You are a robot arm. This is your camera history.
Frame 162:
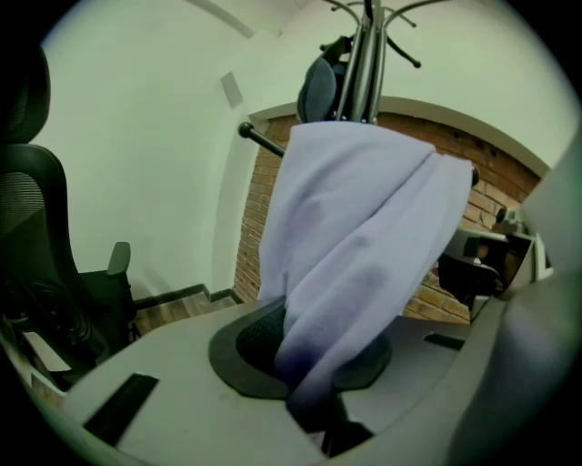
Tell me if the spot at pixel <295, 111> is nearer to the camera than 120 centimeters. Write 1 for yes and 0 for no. 1
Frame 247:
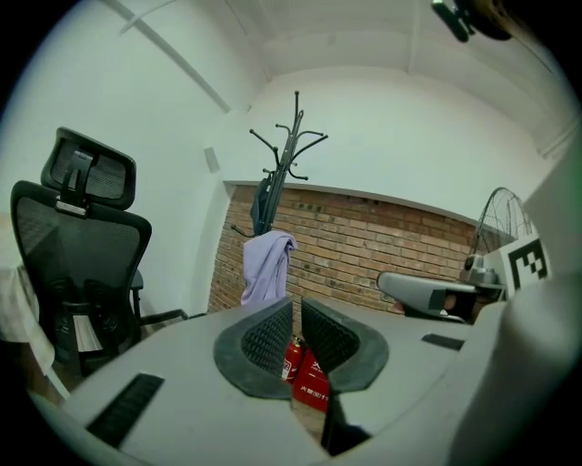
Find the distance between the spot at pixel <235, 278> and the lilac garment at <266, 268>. 76.5 centimeters
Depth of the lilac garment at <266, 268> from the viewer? 45.6 centimeters
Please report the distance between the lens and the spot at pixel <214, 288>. 113.0 centimeters
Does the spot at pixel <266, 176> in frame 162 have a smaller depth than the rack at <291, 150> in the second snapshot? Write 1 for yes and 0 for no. 0
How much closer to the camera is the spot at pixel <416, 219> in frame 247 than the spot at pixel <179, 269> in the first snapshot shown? 10.6 centimeters
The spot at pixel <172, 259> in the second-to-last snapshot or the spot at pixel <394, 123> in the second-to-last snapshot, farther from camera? the spot at pixel <172, 259> in the second-to-last snapshot
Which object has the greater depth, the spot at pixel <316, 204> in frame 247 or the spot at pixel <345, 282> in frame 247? the spot at pixel <316, 204> in frame 247
